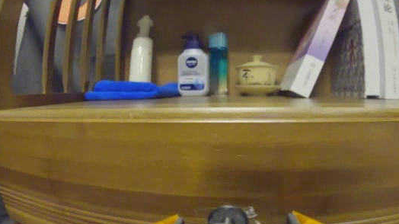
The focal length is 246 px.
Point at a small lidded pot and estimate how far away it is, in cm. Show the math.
Location: (257, 74)
Endpoints: (237, 75), (278, 75)
Size in pixels = 278 − 237 = 41 px
True size ≈ 7.5 cm
Depth = focal length × true size ÷ size in pixels = 246 × 7.5 ÷ 41 = 45.0 cm
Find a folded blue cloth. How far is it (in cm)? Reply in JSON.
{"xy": [122, 91], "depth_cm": 37.1}
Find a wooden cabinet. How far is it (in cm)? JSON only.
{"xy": [241, 171], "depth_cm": 15.5}
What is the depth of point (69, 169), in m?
0.162
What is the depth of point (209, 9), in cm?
48.5
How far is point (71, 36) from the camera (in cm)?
30.7
